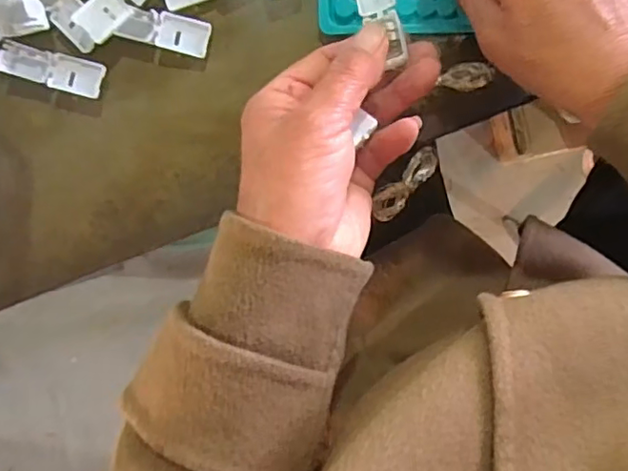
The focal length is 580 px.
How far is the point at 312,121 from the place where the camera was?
0.819ft

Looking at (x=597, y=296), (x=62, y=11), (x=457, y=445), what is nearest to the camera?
(x=457, y=445)

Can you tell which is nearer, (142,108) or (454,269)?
(142,108)

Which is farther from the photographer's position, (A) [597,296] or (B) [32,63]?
(B) [32,63]

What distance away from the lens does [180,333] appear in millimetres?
255

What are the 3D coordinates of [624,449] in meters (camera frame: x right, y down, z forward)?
(0.108, 0.075, 0.189)

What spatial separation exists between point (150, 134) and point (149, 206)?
4.0 centimetres

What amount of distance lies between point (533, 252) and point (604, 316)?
0.15 meters

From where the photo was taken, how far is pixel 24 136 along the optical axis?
35.1 cm

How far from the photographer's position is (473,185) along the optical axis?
0.99 meters

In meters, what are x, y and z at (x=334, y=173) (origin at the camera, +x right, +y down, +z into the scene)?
(0.011, -0.028, 0.254)

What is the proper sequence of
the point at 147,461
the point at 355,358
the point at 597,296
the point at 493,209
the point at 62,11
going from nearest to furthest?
the point at 597,296 < the point at 147,461 < the point at 62,11 < the point at 355,358 < the point at 493,209

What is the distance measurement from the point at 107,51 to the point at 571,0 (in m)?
0.25

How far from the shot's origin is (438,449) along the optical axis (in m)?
0.20

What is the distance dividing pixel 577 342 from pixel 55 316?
1.11 m

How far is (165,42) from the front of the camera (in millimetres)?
330

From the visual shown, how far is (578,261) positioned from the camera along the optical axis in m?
0.36

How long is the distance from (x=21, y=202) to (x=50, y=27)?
98 millimetres

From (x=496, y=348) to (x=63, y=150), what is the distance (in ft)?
0.87

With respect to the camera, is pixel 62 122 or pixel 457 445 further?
pixel 62 122

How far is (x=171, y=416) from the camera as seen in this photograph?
255mm

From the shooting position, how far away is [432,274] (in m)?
0.41

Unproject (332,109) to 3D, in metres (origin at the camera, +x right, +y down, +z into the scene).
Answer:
(0.009, -0.056, 0.254)
